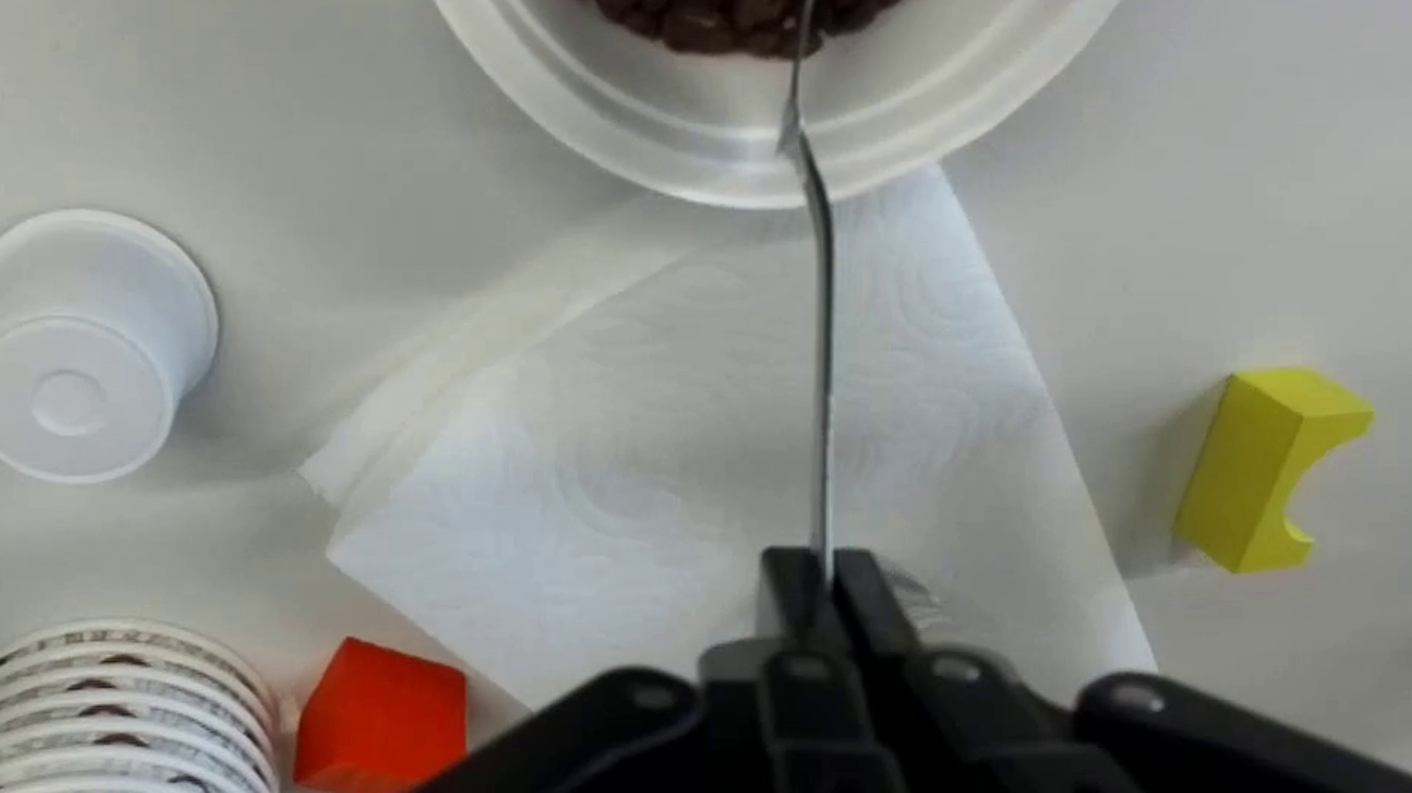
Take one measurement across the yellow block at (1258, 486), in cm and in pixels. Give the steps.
True size ≈ 6.8 cm
Endpoints: (1222, 565), (1313, 371)
Size in the image = √((1313 − 1222)² + (565 − 371)²) = 214 px
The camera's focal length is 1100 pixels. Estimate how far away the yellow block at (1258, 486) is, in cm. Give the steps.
Distance from the camera = focal length × true size ÷ size in the image = 1100 × 6.8 ÷ 214 = 35.0 cm
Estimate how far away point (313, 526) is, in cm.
29.7
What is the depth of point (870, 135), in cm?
24.1
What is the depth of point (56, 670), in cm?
28.1
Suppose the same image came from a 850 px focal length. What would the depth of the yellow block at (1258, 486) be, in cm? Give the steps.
Distance from the camera = focal length × true size ÷ size in the image = 850 × 6.8 ÷ 214 = 27.0 cm
